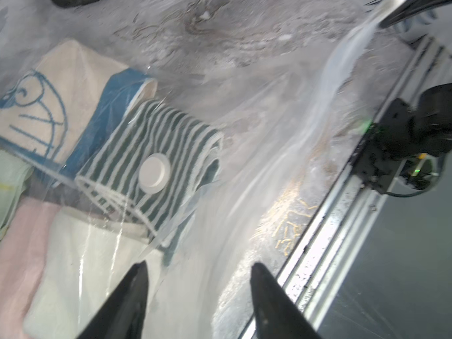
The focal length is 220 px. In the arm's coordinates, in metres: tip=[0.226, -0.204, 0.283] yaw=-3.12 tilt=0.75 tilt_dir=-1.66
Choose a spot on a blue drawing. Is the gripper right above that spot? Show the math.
Blue drawing: at (49, 101)
Going straight down, the gripper lands at: (183, 235)
Offset right in the image ~ -0.231 m
Offset up in the image ~ 0.204 m
Image right, in the arm's axes = (cos(yaw), sin(yaw)) = (cos(-3.12), sin(-3.12)) = (-1.000, -0.022)
Image up, in the arm's axes = (-sin(yaw), cos(yaw)) = (0.022, -1.000)
Move = offset right * image right + offset up * image up = -0.231 * (-1.000, -0.022) + 0.204 * (0.022, -1.000) = (0.235, -0.199) m
Goal = tip + move = (0.226, -0.204) + (0.235, -0.199) = (0.461, -0.403) m
Length of the move = sqrt(0.235**2 + (-0.199)**2) = 0.308 m
Lined up (within 0.02 m)? 0.308 >= 0.02, so no
